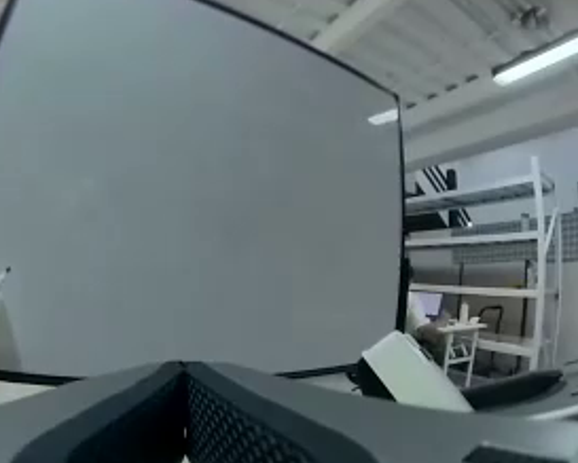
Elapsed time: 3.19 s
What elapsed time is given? The elapsed time given is 3.19 s.
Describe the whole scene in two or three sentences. A large, plain grey-white panel with a black border fills most of the view, and dark grey gripper parts run along the bottom edge. To the right is a white metal shelving unit, with a small white table and a lit screen near it. Above is a pale ceiling with beams and a bright strip light.
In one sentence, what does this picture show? It shows an indoor workspace seen from behind a dark gripper, with a big black-edged blank panel in front and white shelves off to the right.
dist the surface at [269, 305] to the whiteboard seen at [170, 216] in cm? about 29.3 cm
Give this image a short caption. Blank board and white shelves in a workspace
